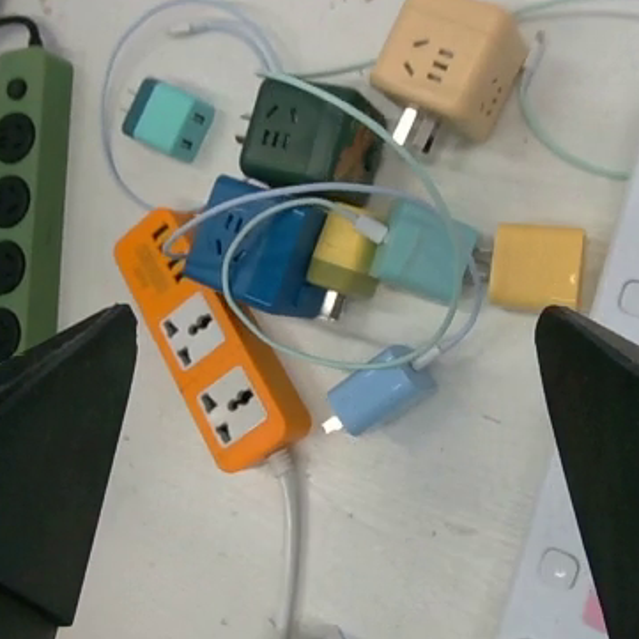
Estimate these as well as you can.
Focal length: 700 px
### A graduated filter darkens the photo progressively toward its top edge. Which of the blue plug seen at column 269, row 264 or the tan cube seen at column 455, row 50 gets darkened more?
the tan cube

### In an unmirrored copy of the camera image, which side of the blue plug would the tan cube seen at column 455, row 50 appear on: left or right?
right

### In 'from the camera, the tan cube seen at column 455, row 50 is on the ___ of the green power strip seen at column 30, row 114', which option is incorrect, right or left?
left

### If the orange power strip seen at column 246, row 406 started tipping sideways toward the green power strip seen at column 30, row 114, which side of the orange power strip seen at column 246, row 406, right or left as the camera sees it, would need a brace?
left

